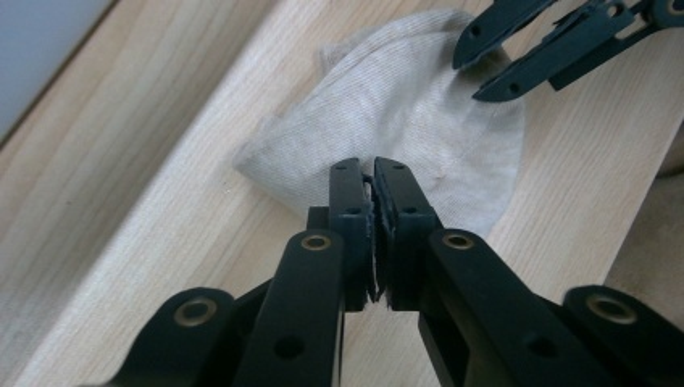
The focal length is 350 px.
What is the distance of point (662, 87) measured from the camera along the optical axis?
0.523 feet

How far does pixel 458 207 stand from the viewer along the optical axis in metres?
0.12

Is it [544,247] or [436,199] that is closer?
[436,199]

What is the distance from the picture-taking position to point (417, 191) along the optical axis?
0.09m

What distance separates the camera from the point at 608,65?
0.510 feet

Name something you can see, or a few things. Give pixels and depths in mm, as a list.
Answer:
- cloth (420, 113): 117 mm

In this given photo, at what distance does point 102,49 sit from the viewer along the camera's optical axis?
121 mm

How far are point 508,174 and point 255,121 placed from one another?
92 millimetres

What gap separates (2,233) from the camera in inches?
4.46

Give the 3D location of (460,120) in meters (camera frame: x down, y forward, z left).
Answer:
(-0.026, 0.121, -0.041)

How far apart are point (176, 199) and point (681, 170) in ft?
0.91

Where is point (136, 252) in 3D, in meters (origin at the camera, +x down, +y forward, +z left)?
(0.020, 0.120, 0.071)

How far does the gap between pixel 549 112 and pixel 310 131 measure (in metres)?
0.11

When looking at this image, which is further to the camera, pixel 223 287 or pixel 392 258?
pixel 223 287

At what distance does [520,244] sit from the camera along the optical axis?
144 millimetres

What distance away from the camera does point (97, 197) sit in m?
0.12

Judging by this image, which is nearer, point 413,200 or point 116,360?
point 413,200

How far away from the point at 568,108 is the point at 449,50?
7.4cm
